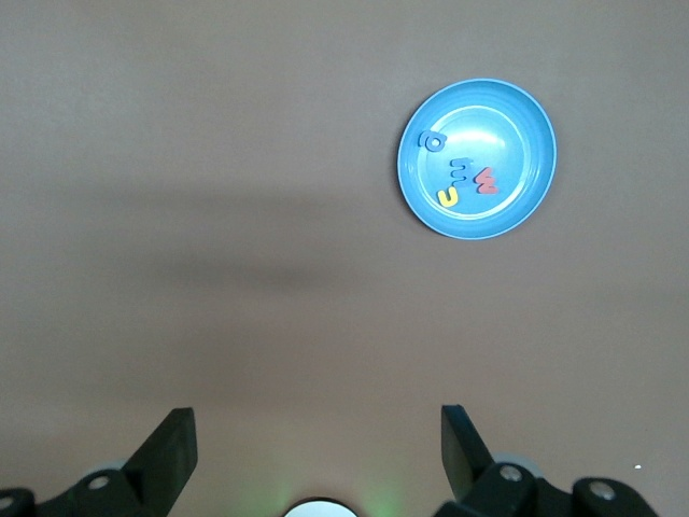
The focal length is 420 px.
| farther from lens, the point at (124,475) or the point at (491,210) | the point at (491,210) |
| the point at (305,279) z distance from camera | 58.9 cm |
| the point at (251,122) depth estimate | 53.8 cm |
| viewer distance to the point at (281,416) | 64.1 cm |
| depth of the point at (293,279) | 58.9 cm |
| the point at (254,98) camera range | 53.1 cm |
| the point at (281,416) ↔ the point at (251,122) distance | 43.3 cm |
